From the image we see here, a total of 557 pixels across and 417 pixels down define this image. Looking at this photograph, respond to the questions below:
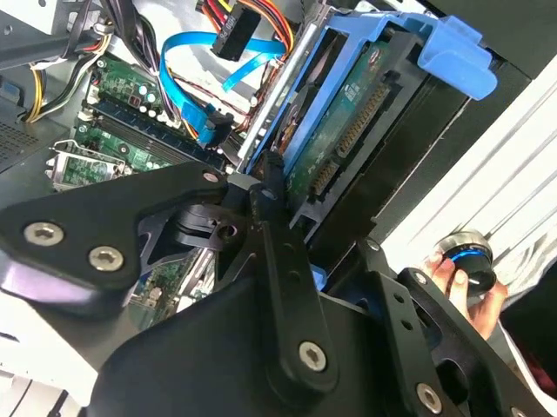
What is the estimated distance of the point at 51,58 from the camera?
0.241 meters

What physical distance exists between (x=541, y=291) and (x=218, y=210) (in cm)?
81.1

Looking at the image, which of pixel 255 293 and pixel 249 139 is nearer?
pixel 255 293

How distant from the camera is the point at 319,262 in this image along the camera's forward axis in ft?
0.416

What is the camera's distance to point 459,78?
0.303 ft

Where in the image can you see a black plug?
(233,34)

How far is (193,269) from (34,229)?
301 millimetres

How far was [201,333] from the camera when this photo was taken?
6.4 cm

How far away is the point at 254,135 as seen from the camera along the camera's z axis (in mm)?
214

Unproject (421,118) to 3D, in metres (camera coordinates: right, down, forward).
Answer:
(0.043, -0.026, 0.102)

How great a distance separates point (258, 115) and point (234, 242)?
0.122m

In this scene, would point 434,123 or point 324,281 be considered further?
point 324,281

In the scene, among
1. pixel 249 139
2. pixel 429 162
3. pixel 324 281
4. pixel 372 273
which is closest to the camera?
pixel 372 273

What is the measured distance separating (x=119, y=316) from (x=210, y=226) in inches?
1.59

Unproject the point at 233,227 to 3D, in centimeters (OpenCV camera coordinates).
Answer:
(-1.3, 0.6, 10.6)

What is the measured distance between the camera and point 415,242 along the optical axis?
43.8 centimetres

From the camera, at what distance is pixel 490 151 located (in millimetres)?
372

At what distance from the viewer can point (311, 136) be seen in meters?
0.139
